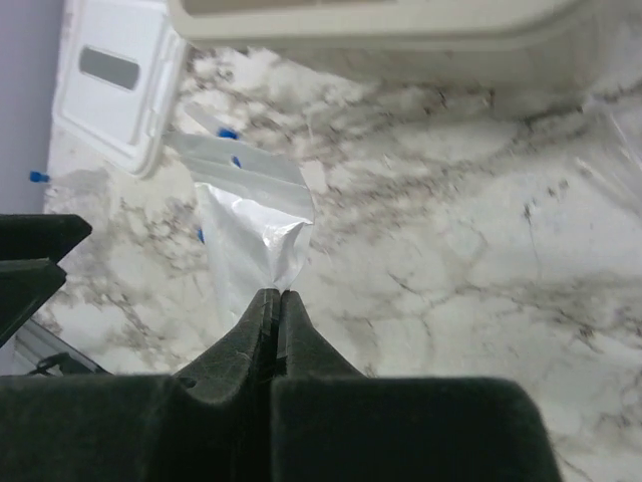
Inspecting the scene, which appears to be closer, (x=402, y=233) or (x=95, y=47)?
(x=402, y=233)

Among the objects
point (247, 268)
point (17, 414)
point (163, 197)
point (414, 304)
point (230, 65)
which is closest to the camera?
point (17, 414)

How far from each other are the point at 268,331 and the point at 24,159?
2.520 ft

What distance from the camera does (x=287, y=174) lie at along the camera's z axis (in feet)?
0.47

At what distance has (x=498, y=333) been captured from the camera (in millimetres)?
265

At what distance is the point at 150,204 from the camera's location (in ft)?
1.60

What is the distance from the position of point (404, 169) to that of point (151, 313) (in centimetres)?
33.2

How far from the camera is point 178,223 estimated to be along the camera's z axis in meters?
0.46

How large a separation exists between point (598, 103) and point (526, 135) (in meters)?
0.04

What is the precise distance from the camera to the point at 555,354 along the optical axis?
0.25 m

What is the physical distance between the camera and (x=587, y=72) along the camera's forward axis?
0.759ft

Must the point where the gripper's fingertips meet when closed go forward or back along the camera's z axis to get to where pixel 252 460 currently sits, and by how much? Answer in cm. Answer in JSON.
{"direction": "back", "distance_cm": 9.1}

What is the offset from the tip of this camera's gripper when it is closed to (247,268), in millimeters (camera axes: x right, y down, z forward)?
(-13, -10, 7)

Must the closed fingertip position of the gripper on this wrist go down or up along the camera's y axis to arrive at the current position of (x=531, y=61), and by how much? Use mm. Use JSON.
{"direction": "up", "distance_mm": 94}

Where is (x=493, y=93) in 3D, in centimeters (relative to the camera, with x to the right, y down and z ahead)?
(10.5, -9.1, 27.3)

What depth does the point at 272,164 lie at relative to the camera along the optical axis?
0.473 ft

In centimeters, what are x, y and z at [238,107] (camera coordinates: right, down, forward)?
(-7.9, -12.6, 40.9)

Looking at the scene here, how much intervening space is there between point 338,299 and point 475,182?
0.13 meters

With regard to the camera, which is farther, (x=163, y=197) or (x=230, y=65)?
(x=163, y=197)

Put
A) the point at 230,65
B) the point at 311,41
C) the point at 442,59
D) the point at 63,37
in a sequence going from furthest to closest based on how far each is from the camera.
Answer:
the point at 63,37 → the point at 230,65 → the point at 442,59 → the point at 311,41

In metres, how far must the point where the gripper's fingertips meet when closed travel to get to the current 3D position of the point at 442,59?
0.13

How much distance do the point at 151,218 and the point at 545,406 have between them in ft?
1.37

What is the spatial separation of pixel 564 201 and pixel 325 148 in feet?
0.56

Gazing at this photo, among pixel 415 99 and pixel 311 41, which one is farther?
pixel 415 99

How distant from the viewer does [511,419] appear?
0.105ft

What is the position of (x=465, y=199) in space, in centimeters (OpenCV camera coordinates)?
(9.1, -2.6, 28.0)

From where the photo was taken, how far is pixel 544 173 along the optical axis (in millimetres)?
255
